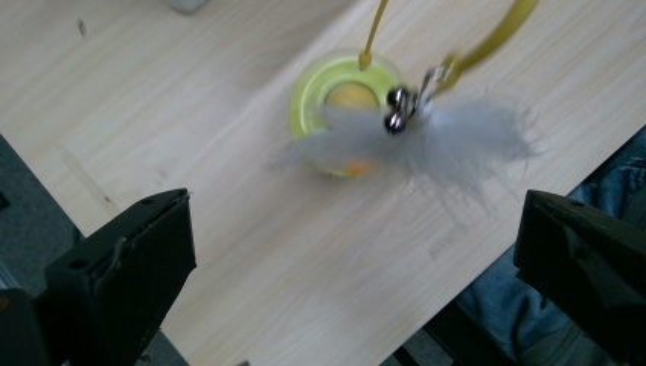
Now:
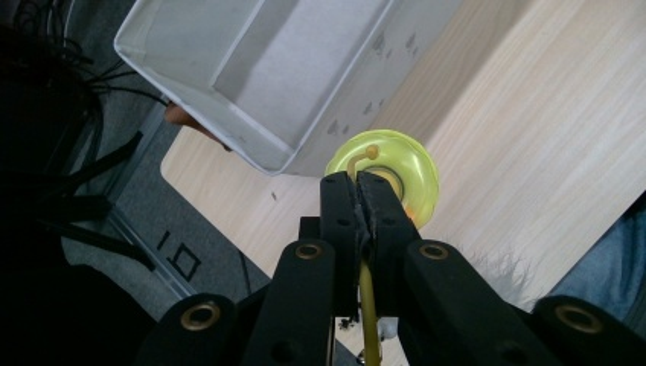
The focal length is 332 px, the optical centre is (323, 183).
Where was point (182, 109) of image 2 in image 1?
out of view
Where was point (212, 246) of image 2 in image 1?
[36, 182]
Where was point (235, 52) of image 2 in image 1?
out of view
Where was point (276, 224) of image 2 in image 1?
[76, 78]
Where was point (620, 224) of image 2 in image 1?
[584, 186]
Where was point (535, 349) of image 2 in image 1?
on the gripper
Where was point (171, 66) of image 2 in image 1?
out of view
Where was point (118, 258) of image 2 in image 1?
out of view
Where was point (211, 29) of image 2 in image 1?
out of view
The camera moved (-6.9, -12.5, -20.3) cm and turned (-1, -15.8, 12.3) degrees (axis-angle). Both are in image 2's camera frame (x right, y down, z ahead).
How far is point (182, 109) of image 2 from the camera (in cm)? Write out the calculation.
In image 1: out of view, so can't triangulate
Estimated depth ≈ 37.4 cm
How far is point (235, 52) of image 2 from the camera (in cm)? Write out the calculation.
In image 1: out of view, so can't triangulate
Estimated depth ≈ 55.1 cm
